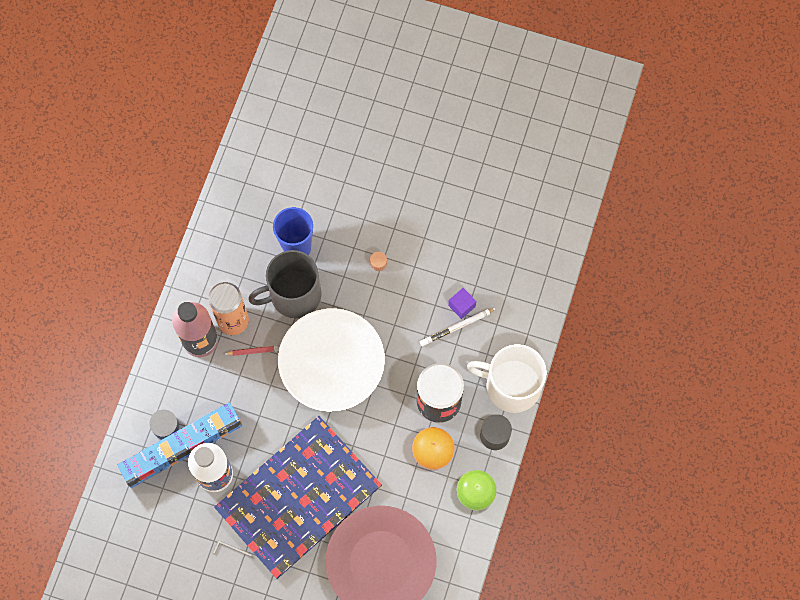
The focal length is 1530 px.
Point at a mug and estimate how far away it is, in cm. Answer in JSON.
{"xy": [513, 377], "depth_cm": 254.7}
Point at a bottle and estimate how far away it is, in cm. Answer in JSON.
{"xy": [210, 467], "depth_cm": 237.9}
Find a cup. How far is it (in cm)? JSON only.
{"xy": [294, 229], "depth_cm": 259.6}
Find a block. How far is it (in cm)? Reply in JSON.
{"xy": [462, 303], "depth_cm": 255.5}
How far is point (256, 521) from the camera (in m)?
2.466
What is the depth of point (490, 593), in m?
3.044
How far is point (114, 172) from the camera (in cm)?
331.3
